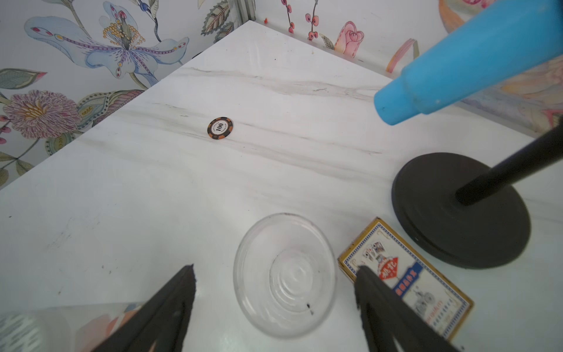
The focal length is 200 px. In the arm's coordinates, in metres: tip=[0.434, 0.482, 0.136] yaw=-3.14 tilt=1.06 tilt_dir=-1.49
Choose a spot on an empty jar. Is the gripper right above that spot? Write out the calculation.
Empty jar: at (284, 275)
Spot straight below the gripper: (291, 295)
Offset right in the image ≈ -0.006 m
Offset up in the image ≈ 0.017 m
Image right, in the arm's axes = (cos(yaw), sin(yaw)) = (cos(-3.14), sin(-3.14)) = (-1.000, -0.002)
Image up, in the arm's axes = (-sin(yaw), cos(yaw)) = (0.002, -1.000)
Move = offset right × image right + offset up × image up = -0.006 × (-1.000, -0.002) + 0.017 × (0.002, -1.000) = (0.006, -0.017) m
Goal = tip + move = (0.434, 0.482) + (0.006, -0.017) = (0.440, 0.465) m
Length of the move = √(0.006² + (-0.017)²) = 0.018 m
Lined up (within 0.02 m)? 0.018 < 0.02, so yes
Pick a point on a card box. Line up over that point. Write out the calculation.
Card box: at (404, 283)
Spot straight below the gripper: (291, 295)
Offset right in the image ≈ 0.098 m
Offset up in the image ≈ 0.008 m
Image right, in the arm's axes = (cos(yaw), sin(yaw)) = (cos(-3.14), sin(-3.14)) = (-1.000, -0.002)
Image up, in the arm's axes = (-sin(yaw), cos(yaw)) = (0.002, -1.000)
Move = offset right × image right + offset up × image up = 0.098 × (-1.000, -0.002) + 0.008 × (0.002, -1.000) = (-0.098, -0.008) m
Goal = tip + move = (0.434, 0.482) + (-0.098, -0.008) = (0.336, 0.474) m
Length of the move = √((-0.098)² + (-0.008)²) = 0.098 m
Lined up before the move (within 0.02 m)? 0.098 ≥ 0.02, so no
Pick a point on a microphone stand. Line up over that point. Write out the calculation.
Microphone stand: at (457, 213)
Spot straight below the gripper: (291, 295)
Offset right in the image ≈ 0.161 m
Offset up in the image ≈ 0.062 m
Image right, in the arm's axes = (cos(yaw), sin(yaw)) = (cos(-3.14), sin(-3.14)) = (-1.000, -0.002)
Image up, in the arm's axes = (-sin(yaw), cos(yaw)) = (0.002, -1.000)
Move = offset right × image right + offset up × image up = 0.161 × (-1.000, -0.002) + 0.062 × (0.002, -1.000) = (-0.161, -0.062) m
Goal = tip + move = (0.434, 0.482) + (-0.161, -0.062) = (0.273, 0.420) m
Length of the move = √((-0.161)² + (-0.062)²) = 0.173 m
Lined up before the move (within 0.02 m)? 0.173 ≥ 0.02, so no
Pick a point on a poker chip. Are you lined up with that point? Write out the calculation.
Poker chip: at (219, 128)
Spot straight below the gripper: (291, 295)
Offset right in the image ≈ -0.105 m
Offset up in the image ≈ 0.209 m
Image right, in the arm's axes = (cos(yaw), sin(yaw)) = (cos(-3.14), sin(-3.14)) = (-1.000, -0.002)
Image up, in the arm's axes = (-sin(yaw), cos(yaw)) = (0.002, -1.000)
Move = offset right × image right + offset up × image up = -0.105 × (-1.000, -0.002) + 0.209 × (0.002, -1.000) = (0.105, -0.209) m
Goal = tip + move = (0.434, 0.482) + (0.105, -0.209) = (0.539, 0.273) m
Length of the move = √(0.105² + (-0.209)²) = 0.234 m
Lined up (within 0.02 m)? 0.234 ≥ 0.02, so no
